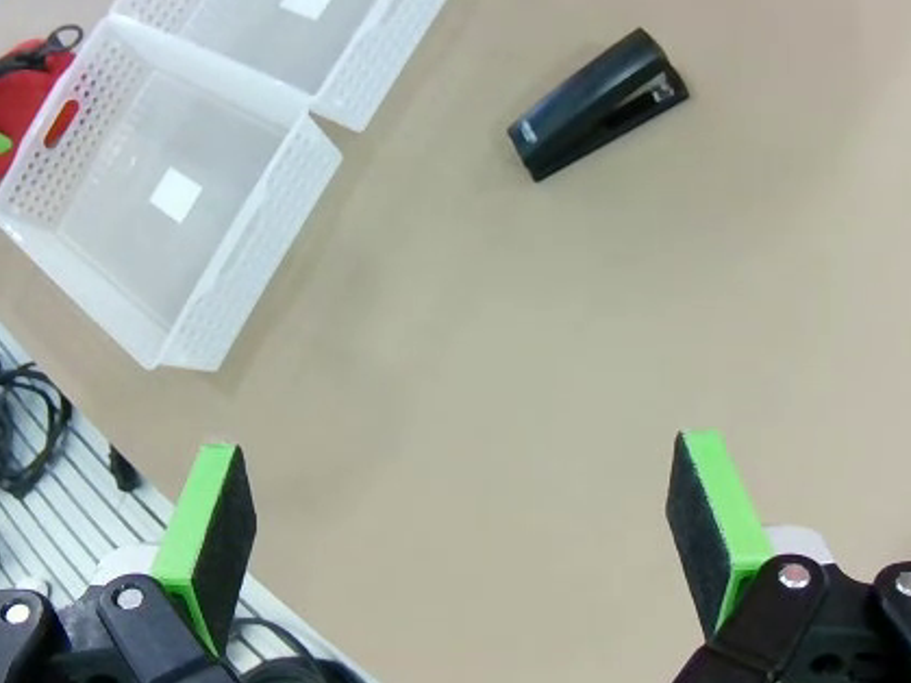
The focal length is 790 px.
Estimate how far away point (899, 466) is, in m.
0.380
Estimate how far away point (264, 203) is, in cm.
53.2
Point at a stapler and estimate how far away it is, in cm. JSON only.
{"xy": [601, 101], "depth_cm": 47.9}
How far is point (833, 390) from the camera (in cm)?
41.0
